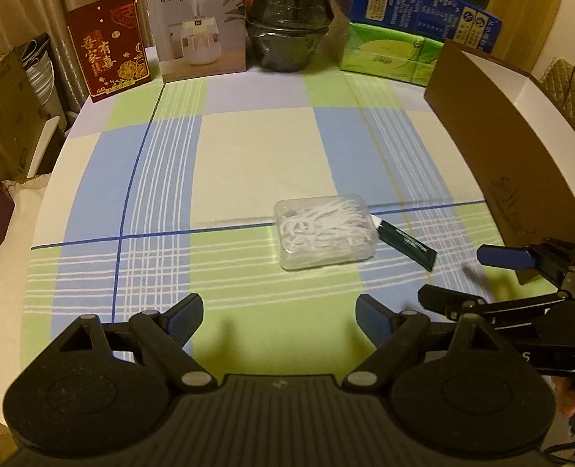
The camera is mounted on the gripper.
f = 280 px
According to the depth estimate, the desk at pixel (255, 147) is 0.31 m from the camera.
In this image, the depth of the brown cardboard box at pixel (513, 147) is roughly 0.23 m.
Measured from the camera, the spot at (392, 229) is 0.25 m away.
